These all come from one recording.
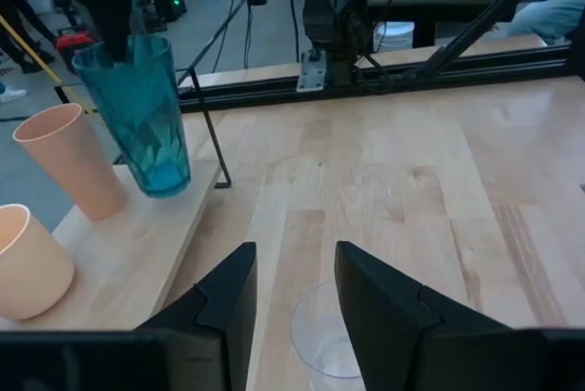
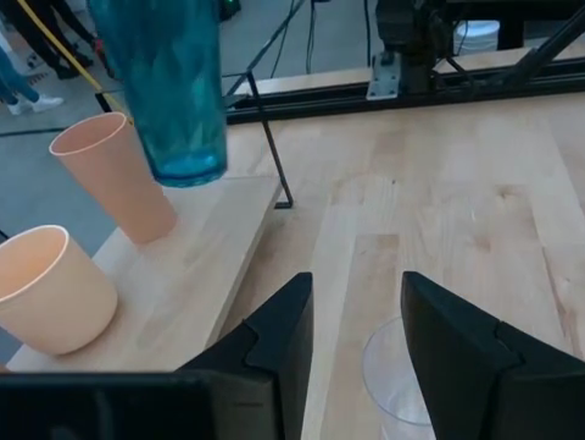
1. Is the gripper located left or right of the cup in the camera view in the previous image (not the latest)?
Right.
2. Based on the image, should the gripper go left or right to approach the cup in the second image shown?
Left.
